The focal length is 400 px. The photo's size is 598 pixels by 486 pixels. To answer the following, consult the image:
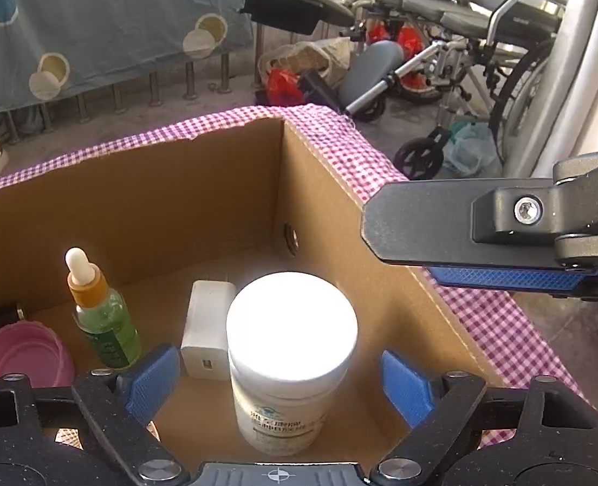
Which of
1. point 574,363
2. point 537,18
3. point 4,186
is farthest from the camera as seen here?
point 537,18

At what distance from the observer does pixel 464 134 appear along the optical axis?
1150 mm

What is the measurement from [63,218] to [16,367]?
0.104 metres

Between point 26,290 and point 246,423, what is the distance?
180 millimetres

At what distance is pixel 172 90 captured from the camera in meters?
1.455

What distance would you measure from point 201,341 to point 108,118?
1.408 meters

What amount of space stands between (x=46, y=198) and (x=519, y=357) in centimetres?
34.1

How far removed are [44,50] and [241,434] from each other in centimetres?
137.9

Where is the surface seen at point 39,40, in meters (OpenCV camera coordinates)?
(-0.835, -0.674, 1.008)

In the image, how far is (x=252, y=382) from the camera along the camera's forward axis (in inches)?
5.55

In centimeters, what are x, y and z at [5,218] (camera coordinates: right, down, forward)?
(-17.5, -1.6, 19.7)

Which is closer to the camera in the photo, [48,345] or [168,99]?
[48,345]

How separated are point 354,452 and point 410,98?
1605 millimetres

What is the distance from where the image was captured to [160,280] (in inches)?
11.23

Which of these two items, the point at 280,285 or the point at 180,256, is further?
the point at 180,256

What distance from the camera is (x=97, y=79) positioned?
1219 mm

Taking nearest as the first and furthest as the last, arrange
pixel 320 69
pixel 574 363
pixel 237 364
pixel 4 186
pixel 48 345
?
pixel 237 364
pixel 4 186
pixel 48 345
pixel 574 363
pixel 320 69

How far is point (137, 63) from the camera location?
4.125ft

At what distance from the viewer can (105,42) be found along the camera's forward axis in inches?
45.04

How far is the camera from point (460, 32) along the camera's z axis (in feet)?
3.015

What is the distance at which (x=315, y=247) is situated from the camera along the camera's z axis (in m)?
0.249

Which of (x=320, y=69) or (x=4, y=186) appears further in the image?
(x=320, y=69)

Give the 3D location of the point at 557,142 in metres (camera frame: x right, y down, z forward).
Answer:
(0.679, -0.267, 0.889)
